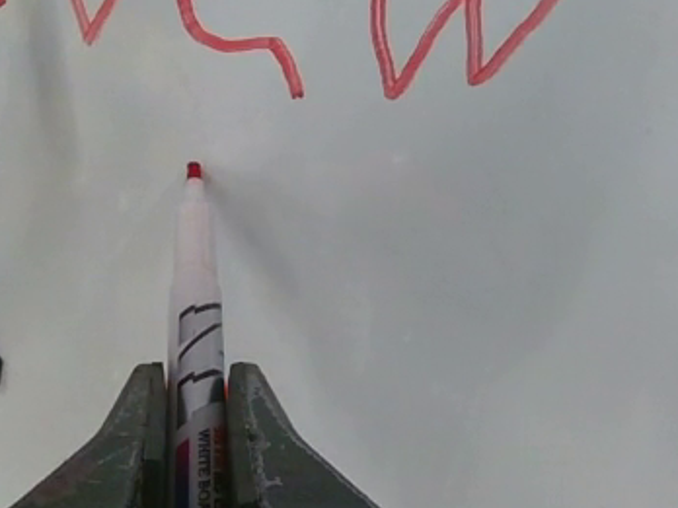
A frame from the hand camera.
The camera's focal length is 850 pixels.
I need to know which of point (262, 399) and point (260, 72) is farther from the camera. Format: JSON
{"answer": "point (260, 72)"}
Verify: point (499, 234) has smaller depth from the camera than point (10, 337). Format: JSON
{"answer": true}
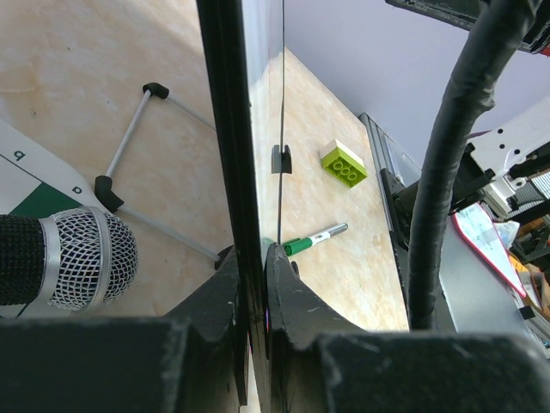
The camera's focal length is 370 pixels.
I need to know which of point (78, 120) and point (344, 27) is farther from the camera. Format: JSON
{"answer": "point (344, 27)"}
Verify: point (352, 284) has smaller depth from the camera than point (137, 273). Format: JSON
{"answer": false}
